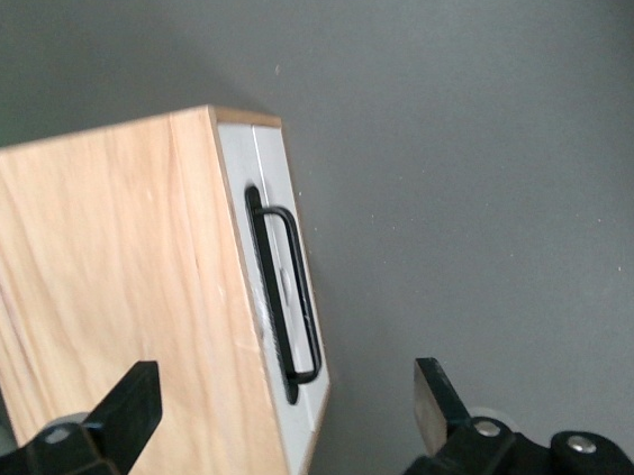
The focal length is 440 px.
Along the approach direction, how far is the black handle at (296, 378) past the fingertips? Tell me briefly.
23.1 centimeters.
